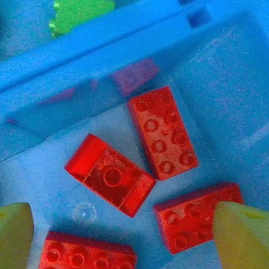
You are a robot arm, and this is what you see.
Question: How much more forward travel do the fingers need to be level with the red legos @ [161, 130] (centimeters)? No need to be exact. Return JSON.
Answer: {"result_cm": 11}

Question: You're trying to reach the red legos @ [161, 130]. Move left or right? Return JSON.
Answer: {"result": "right"}

